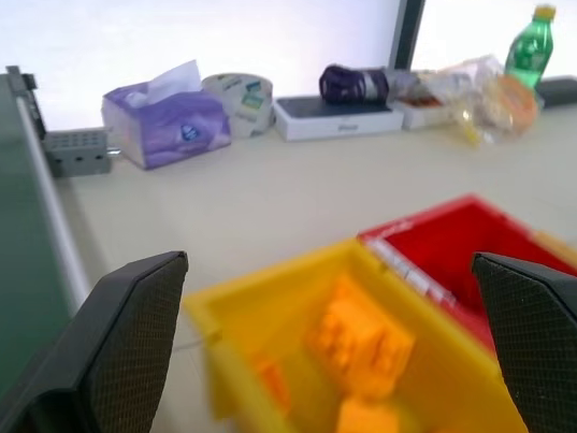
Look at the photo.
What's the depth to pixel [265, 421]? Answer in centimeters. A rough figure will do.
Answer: 16 centimeters.
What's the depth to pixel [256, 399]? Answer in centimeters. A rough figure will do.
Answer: 17 centimeters.
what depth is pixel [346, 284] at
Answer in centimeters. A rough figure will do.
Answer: 27 centimeters.
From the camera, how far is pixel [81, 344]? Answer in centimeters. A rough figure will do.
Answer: 6 centimeters.
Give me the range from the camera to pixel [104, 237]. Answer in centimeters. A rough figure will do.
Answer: 38 centimeters.
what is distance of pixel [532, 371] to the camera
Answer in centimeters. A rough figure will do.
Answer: 8 centimeters.
